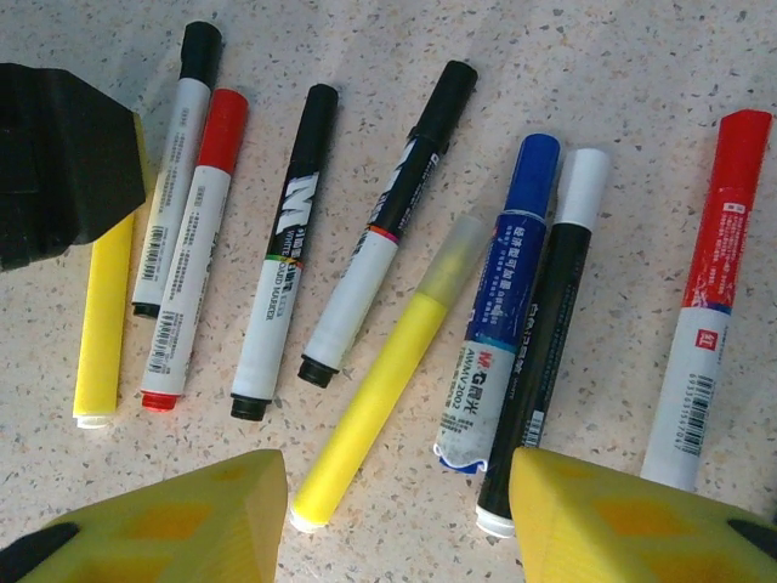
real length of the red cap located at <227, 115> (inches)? 1.4 inches.
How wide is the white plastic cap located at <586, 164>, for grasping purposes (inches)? 0.6 inches.
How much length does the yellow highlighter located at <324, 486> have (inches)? 5.7 inches.
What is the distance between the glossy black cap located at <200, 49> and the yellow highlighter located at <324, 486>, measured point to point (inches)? 8.1 inches.
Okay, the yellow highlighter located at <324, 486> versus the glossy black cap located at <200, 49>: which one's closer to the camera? The yellow highlighter.
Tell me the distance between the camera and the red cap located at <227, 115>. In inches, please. 8.4 inches.
